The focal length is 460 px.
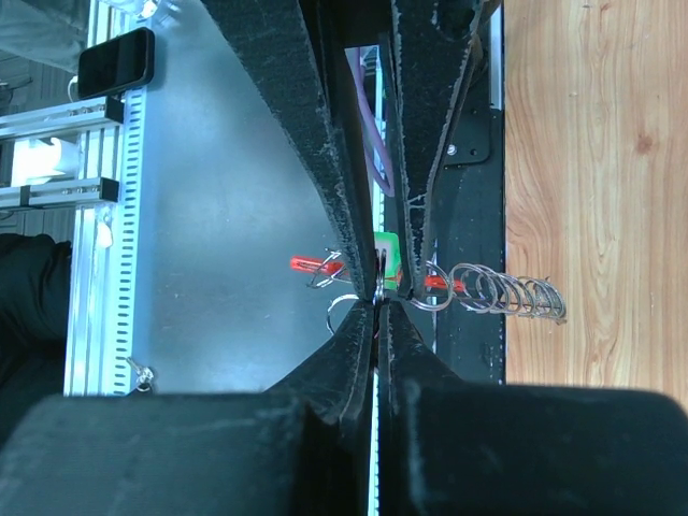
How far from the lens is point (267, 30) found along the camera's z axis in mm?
86

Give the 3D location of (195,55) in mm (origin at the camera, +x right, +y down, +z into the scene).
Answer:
(-190, -261, 603)

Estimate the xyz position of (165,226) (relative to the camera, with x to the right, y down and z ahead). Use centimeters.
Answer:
(-22.7, -4.1, 60.5)

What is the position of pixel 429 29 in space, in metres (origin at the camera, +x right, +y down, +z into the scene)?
(0.016, -0.042, 0.084)

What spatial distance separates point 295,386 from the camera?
80mm

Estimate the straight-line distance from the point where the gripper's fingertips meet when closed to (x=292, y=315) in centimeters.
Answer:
36.8

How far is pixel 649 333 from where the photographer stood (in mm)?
360

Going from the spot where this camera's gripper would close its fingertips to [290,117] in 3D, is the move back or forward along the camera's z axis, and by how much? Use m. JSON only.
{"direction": "back", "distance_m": 0.052}

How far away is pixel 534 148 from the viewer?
1.346 feet

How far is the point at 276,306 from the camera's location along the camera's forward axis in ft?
1.71

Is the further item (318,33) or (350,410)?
(318,33)

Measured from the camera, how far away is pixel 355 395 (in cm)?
7.5

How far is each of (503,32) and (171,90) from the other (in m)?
0.42

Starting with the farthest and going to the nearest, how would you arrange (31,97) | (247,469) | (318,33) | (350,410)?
(31,97) → (318,33) → (350,410) → (247,469)

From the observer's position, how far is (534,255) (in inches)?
15.92

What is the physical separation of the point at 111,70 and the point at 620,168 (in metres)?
0.65

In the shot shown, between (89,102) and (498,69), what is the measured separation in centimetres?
54.0

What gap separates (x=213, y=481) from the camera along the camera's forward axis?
0.03 m

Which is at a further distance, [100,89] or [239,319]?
[100,89]

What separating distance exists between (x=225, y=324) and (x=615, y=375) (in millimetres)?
408

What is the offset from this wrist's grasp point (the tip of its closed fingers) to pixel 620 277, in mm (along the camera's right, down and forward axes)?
(229, 0, 222)

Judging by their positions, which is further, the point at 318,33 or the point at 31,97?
the point at 31,97

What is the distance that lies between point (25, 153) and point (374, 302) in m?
0.81

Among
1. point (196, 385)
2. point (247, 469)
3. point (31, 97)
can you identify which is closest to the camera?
point (247, 469)

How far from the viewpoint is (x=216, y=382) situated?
1.811ft

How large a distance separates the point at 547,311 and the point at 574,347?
0.125 ft

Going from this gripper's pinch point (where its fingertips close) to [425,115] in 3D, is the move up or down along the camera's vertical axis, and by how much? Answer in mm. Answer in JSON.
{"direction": "up", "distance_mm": 47}
